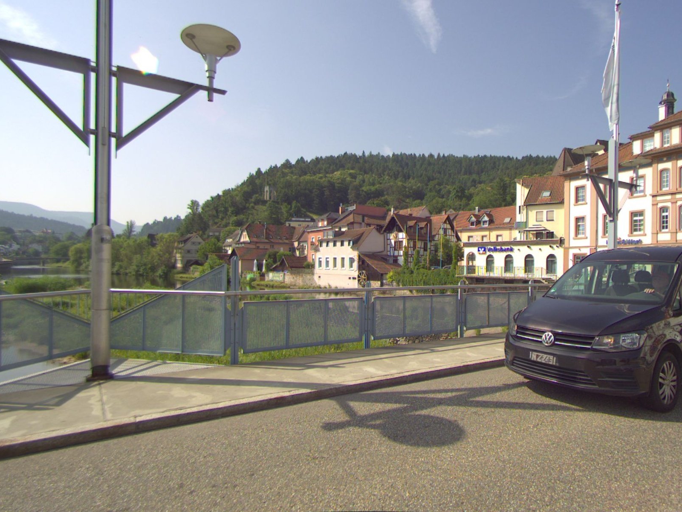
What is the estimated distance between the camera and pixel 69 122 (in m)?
5.27

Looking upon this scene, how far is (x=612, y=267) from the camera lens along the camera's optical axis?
652cm

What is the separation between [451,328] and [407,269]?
51.3 metres

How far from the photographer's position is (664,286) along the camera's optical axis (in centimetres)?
552

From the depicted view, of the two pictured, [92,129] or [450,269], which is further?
[450,269]

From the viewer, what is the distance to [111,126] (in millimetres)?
5513

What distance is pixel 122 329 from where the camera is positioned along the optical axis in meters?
6.48

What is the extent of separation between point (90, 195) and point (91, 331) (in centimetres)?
159

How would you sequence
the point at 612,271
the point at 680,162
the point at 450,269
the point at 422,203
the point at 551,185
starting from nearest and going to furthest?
the point at 612,271
the point at 680,162
the point at 450,269
the point at 551,185
the point at 422,203

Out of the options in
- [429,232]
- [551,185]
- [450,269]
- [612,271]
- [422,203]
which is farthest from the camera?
[422,203]

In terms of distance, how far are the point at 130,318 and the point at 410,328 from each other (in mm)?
4596

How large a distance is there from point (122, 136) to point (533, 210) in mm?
58851

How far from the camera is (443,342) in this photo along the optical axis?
29.6 meters

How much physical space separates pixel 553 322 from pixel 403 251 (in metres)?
55.8

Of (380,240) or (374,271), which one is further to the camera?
(380,240)

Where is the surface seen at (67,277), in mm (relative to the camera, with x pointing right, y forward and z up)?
(-38208, 61843, -3003)

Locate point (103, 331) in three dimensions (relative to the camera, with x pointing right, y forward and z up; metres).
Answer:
(-3.54, 6.55, -1.08)

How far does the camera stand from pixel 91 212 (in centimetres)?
532

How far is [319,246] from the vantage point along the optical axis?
76543 mm

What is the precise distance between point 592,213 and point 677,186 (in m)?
7.84

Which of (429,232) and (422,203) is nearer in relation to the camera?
(429,232)

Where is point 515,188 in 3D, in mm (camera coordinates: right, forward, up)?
(26994, 62919, 9997)

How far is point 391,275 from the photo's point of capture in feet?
207
